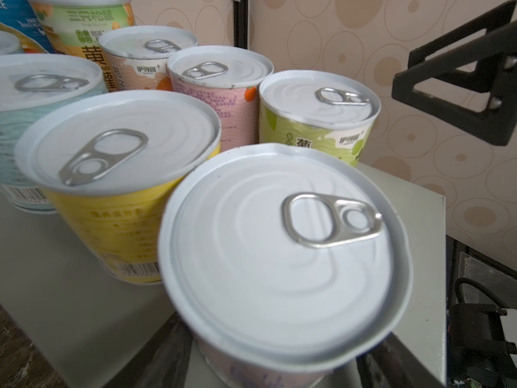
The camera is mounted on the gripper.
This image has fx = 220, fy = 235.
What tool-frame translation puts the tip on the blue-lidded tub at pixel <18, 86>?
Roughly 13.2 centimeters left, 8.4 centimeters up and 6.5 centimeters forward.

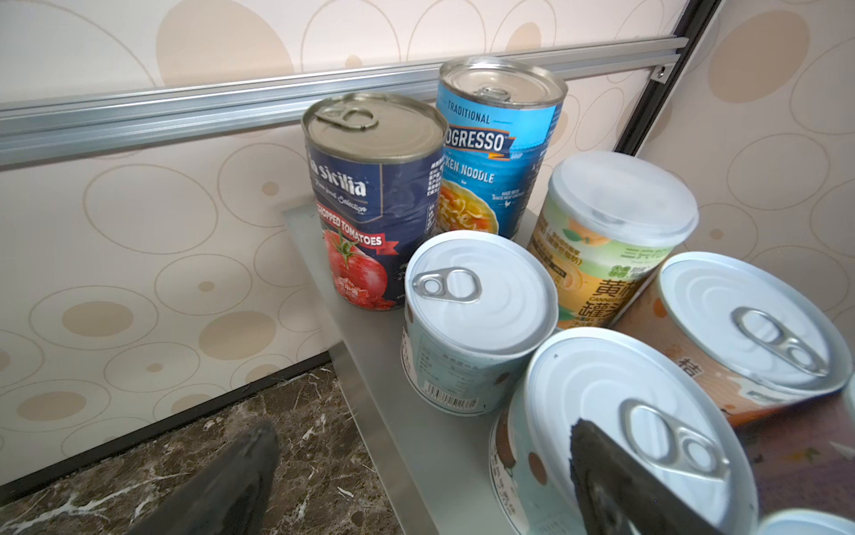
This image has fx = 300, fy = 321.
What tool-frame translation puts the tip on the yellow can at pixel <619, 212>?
Roughly 10.0 centimeters right, 4.3 centimeters up and 8.4 centimeters forward.

